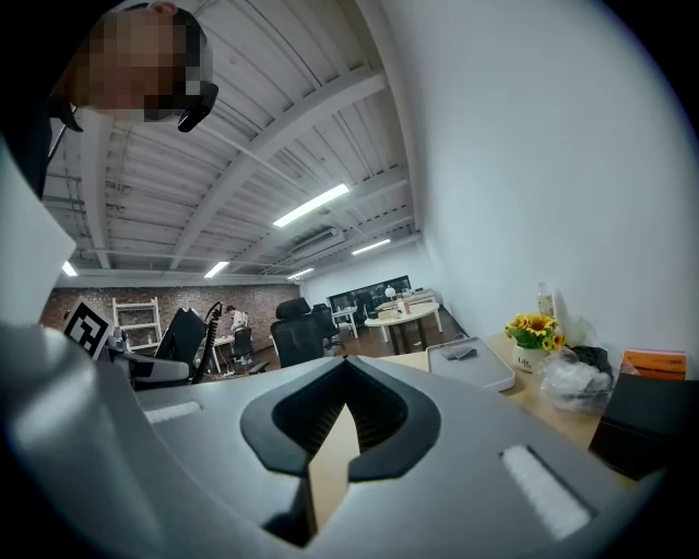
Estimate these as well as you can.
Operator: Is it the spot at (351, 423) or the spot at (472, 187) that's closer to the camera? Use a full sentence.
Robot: Between the spot at (472, 187) and the spot at (351, 423), the nearer to the camera turns out to be the spot at (351, 423).
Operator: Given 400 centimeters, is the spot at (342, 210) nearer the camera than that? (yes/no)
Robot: yes
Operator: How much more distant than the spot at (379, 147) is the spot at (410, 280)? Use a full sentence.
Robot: Measured from the camera, the spot at (410, 280) sits behind the spot at (379, 147) by 255 centimeters.
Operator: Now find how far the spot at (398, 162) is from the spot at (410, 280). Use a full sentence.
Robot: As the crow flies, the spot at (410, 280) to the spot at (398, 162) is 312 centimeters.
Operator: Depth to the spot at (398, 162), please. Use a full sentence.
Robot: The spot at (398, 162) is at a depth of 236 centimeters.
